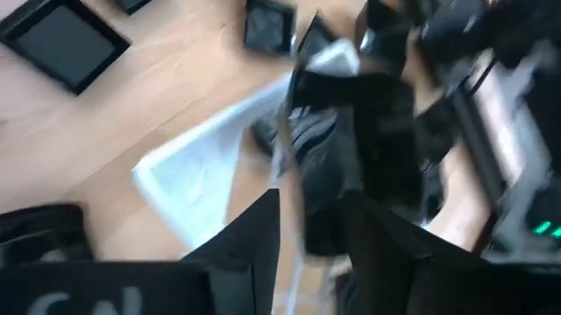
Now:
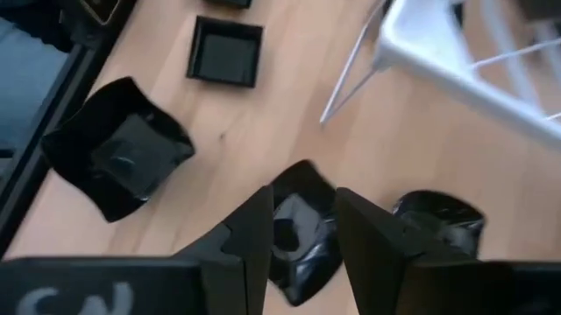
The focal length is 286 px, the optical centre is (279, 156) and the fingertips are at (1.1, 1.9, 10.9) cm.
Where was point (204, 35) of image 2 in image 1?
[56, 5]
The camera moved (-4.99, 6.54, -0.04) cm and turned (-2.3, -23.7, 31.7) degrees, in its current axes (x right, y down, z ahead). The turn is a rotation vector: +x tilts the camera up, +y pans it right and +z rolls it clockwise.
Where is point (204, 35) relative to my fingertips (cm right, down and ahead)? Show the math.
In image 1: (56, 5)
Lens distortion: small
With the camera's turn undone = (56, 5) rotated by (2.3, 23.7, -31.7) degrees = (165, 109)
Shift in y = 109 - 35 = 74 px
Pixels from centre = 109 - 156 = -47 px
Depth = (focal length * move down - pixels from centre * move ahead) / shift = (286 * 6.54 - (-47) * (-0.04)) / 74 = (1870.44 - 1.88) / 74 = 1868.56 / 74 = 25.3 cm
Right of the camera = (x - centre x) * depth / focal length = (204 - 279) * 25.3 / 286 = -6.6 cm
Down from the camera = (y - centre y) * depth / focal length = (35 - 156) * 25.3 / 286 = -10.7 cm
Offset = (right, down, depth) - fingertips = (-6.6, -10.7, 25.3) - (1.1, 1.9, 10.9) = (-7.7, -12.6, 14.4) cm
Would closing now pinch that exact spot? no
